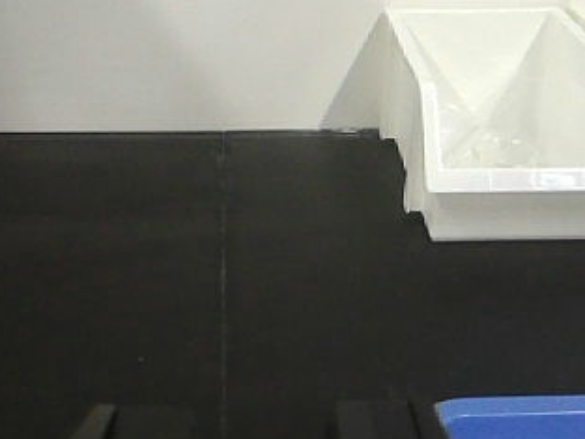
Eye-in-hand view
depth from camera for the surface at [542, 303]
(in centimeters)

roughly 60.6cm

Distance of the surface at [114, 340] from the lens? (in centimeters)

roughly 55.7cm

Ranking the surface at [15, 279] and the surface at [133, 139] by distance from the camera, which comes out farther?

the surface at [133, 139]

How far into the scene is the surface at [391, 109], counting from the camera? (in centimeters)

roughly 79.8cm

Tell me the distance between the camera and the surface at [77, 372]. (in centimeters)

roughly 53.0cm

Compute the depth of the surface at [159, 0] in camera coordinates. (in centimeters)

roughly 76.9cm

